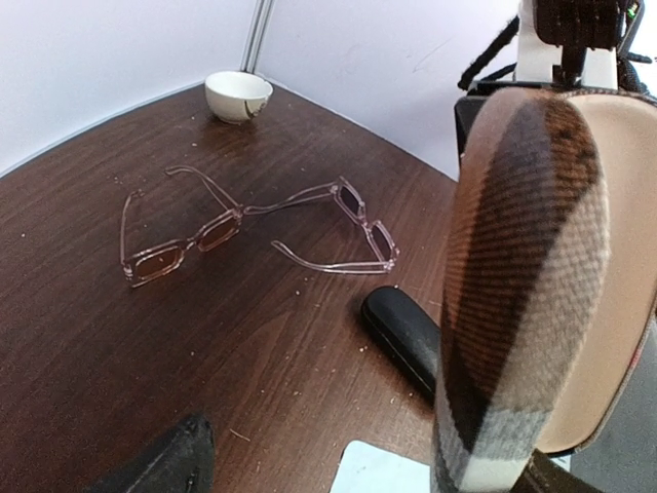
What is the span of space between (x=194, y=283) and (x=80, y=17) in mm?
429

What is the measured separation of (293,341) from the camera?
1.072ft

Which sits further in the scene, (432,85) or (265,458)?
(432,85)

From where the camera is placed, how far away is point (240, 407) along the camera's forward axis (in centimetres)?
26.6

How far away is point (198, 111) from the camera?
543 millimetres

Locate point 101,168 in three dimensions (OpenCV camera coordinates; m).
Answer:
(-0.318, -0.118, 0.381)

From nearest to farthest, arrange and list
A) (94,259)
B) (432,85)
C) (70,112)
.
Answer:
(94,259)
(70,112)
(432,85)

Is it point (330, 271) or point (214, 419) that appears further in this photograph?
point (330, 271)

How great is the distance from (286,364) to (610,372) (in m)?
0.272

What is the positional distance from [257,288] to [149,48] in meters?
0.482

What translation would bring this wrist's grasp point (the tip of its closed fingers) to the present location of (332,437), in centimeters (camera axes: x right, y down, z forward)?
(-0.6, 10.4, 18.1)

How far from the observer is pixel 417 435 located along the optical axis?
0.297 metres

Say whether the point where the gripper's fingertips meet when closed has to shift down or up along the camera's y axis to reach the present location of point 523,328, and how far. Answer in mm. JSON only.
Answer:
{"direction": "up", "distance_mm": 43}

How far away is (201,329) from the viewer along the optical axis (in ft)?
0.987

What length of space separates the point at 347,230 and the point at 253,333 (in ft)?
0.656

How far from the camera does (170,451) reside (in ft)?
0.223

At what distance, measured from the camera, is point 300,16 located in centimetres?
65.6

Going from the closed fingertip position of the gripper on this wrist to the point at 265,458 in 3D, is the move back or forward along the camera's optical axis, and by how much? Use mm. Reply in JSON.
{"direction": "forward", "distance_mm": 151}

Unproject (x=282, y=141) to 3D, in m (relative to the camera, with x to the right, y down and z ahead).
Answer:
(-0.092, -0.195, 0.557)

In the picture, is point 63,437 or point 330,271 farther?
point 330,271

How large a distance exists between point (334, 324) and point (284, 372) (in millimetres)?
78

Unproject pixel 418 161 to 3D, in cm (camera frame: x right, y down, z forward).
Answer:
(16.4, -19.3, 67.3)

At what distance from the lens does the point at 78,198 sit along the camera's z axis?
0.339 m

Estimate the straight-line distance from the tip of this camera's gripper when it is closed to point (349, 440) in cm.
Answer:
21.4

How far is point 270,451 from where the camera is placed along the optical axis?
9.81 inches

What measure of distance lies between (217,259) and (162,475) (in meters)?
0.313

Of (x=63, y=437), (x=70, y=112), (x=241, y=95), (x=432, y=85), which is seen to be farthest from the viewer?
(x=432, y=85)
